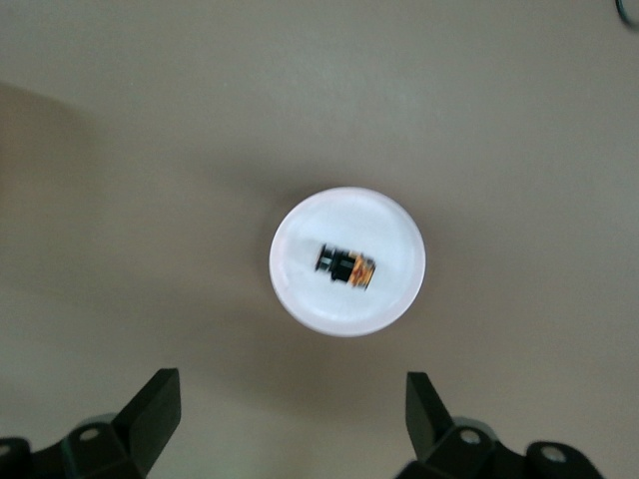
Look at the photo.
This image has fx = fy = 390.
| estimated depth of the plate located at (391,244) | 0.463 m |
| point (380,310) range from camera | 0.484 m |
| straight-line distance point (34,265) to the plate located at (391,244) | 0.467 m |
| distant one of point (315,112), point (34,265) | point (34,265) |
| depth reading for point (99,116) | 0.451 m |
